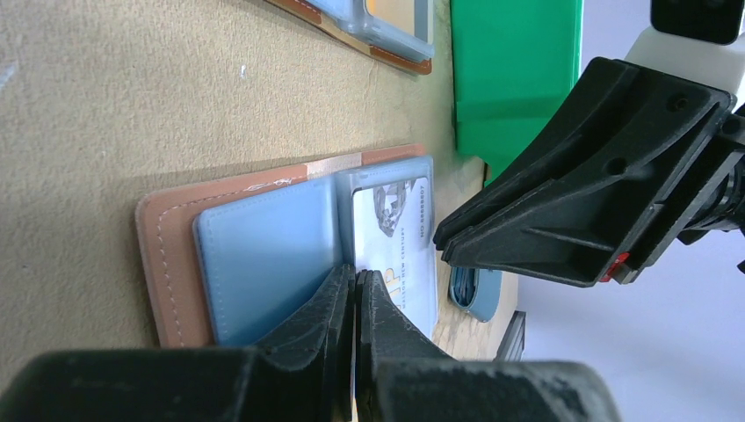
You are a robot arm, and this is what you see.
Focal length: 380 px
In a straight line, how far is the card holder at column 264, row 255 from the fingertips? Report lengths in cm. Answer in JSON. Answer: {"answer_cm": 4.9}
